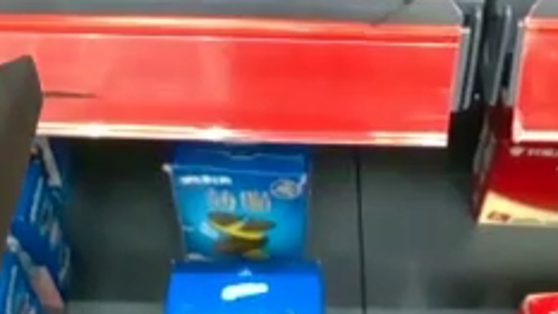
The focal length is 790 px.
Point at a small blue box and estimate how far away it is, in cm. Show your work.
Location: (238, 183)
Endpoints: (176, 202), (307, 202)
Size in the image = 307 − 176 = 131 px
Actual size ≈ 9.8 cm
Depth = focal length × actual size / size in the image = 790 × 9.8 / 131 = 59.1 cm
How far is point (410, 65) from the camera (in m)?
0.247
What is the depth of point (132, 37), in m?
0.244
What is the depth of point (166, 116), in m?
0.256
